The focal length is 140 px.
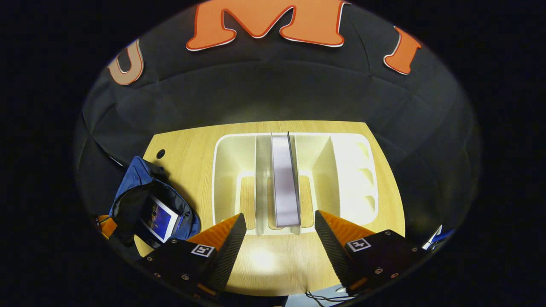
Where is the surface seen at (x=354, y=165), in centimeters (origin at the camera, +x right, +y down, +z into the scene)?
(17.6, 2.0, 26.7)

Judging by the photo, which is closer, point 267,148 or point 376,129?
point 267,148

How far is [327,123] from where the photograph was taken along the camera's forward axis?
562 mm

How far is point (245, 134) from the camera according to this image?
284mm

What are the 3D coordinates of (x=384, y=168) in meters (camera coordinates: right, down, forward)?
(0.459, 0.053, 0.434)

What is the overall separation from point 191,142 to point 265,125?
331 mm

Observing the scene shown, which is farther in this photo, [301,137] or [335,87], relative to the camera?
[335,87]

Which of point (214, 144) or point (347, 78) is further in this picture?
point (214, 144)

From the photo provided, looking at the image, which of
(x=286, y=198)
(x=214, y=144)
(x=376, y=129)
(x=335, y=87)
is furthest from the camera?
(x=376, y=129)

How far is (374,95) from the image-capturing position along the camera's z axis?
35.2 cm

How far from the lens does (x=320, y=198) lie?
36.5 cm

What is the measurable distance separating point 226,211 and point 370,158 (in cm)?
37.2

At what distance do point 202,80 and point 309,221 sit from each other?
1.819 feet

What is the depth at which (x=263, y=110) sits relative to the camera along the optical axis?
48.5 centimetres

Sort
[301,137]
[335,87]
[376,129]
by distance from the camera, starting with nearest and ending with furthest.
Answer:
[301,137], [335,87], [376,129]

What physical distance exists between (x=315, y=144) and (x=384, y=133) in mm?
593

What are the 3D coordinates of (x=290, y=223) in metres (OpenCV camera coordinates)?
(0.021, 0.095, 0.155)

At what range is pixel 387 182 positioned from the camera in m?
0.40

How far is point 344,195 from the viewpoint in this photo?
24.6cm

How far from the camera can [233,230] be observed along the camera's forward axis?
0.348 feet

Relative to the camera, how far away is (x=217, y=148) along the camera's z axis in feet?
0.91

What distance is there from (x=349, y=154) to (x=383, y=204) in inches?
12.33

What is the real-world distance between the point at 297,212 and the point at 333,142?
0.20 metres
